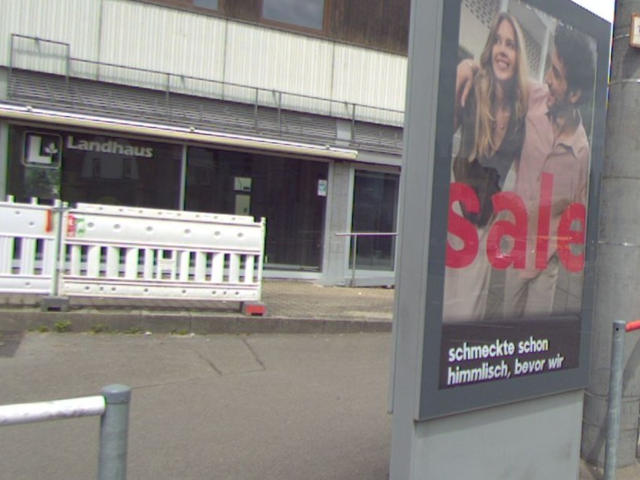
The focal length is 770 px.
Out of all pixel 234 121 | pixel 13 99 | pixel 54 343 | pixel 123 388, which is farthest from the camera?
pixel 234 121

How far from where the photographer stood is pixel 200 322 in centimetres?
896

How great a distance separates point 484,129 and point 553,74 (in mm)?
642

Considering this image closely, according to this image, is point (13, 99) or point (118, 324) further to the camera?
point (13, 99)

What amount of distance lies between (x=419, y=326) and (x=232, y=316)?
6077 millimetres

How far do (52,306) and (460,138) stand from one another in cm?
647

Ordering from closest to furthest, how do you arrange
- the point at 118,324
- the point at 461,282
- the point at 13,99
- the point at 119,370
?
the point at 461,282, the point at 119,370, the point at 118,324, the point at 13,99

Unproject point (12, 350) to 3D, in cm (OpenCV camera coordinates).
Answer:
(-269, 96, 761)

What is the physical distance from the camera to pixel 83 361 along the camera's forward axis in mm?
7221

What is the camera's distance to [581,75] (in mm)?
3798

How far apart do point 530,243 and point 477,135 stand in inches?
25.3

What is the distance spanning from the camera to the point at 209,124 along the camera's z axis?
47.2 ft

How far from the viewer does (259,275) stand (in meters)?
9.42

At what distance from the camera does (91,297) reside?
9748mm

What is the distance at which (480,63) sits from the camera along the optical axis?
331cm

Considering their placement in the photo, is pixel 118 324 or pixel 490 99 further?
pixel 118 324

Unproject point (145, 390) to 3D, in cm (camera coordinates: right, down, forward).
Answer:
(-127, 110, 615)

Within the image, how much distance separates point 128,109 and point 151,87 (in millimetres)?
582

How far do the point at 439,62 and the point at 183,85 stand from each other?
11.5m

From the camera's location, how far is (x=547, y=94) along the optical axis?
3.64 meters

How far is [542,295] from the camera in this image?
3677mm

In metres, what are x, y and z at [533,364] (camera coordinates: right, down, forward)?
(2.19, 1.23, 7.62)

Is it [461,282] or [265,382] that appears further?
[265,382]
